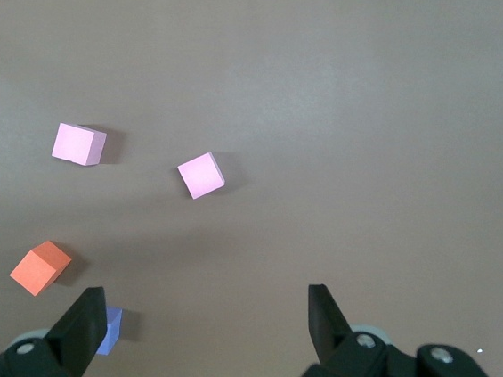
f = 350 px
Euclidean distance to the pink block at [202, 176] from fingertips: 16.9 in
